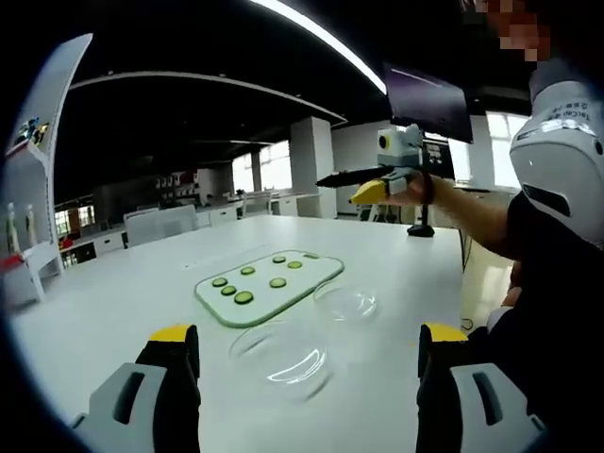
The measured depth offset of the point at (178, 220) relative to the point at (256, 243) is 33.4 cm.
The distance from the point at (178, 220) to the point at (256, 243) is 68.2 cm.
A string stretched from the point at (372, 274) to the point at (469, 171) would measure 451.9 cm.
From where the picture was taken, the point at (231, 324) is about 24.5 cm away.
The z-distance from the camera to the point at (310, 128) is 424.5 cm.
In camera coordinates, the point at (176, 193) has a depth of 452.6 cm.
